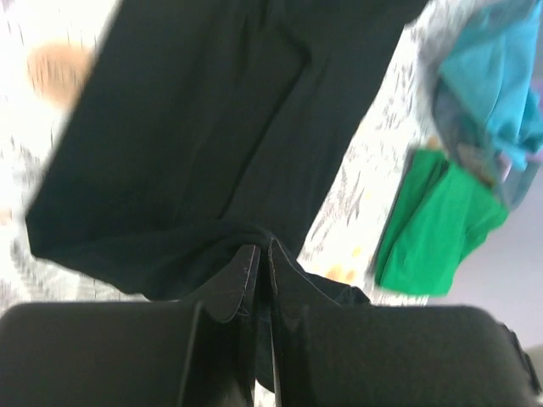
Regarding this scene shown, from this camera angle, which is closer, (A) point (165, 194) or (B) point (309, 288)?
(B) point (309, 288)

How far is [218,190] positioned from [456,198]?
37.8 centimetres

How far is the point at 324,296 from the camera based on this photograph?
3.36 inches

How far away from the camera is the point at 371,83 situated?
376mm

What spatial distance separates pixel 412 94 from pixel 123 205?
0.393 meters

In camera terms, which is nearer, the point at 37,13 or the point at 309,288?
the point at 309,288

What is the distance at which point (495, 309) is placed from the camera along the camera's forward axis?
63.5 cm

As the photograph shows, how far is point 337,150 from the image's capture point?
37.2cm

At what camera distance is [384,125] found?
421 millimetres

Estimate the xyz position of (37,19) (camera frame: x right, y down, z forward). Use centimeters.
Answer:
(-12.7, -10.5, 18.3)

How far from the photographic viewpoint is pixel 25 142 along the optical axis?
0.639ft

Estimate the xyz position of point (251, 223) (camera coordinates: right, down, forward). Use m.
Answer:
(-0.012, 0.015, 0.305)

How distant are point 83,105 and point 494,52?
427 millimetres

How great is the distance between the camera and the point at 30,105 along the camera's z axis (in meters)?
0.192

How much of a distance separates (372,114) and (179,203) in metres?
0.262

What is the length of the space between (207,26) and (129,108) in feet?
0.278

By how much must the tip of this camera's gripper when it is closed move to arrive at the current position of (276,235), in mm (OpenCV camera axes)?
(13, 12, 195)

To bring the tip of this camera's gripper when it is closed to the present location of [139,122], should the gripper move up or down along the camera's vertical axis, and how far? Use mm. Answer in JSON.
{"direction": "up", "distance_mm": 76}

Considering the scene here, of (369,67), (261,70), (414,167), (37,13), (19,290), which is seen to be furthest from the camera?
(414,167)

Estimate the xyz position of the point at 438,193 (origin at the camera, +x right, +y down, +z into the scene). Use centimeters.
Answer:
(24.0, -1.8, 45.8)

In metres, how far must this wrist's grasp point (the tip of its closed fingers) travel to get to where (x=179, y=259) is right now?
0.140

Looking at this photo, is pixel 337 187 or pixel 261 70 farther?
pixel 337 187

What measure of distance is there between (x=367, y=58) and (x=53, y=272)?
13.93 inches

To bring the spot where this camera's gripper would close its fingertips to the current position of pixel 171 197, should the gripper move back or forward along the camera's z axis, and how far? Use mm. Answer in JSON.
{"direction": "forward", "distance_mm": 110}

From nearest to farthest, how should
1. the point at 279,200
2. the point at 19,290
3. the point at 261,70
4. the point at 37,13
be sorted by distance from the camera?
the point at 37,13 < the point at 19,290 < the point at 261,70 < the point at 279,200

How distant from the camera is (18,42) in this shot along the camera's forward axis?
0.594ft

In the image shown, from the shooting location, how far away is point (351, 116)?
0.369 m
